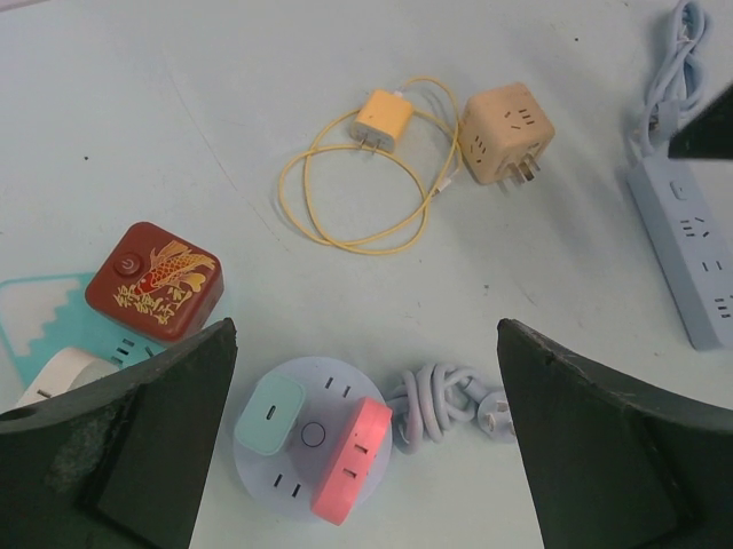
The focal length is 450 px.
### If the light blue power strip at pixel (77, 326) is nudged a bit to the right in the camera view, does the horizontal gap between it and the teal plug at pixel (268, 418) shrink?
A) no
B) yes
B)

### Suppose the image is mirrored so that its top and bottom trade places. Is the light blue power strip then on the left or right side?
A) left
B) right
A)

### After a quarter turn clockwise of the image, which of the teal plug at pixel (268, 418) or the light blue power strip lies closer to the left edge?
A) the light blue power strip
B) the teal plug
B)

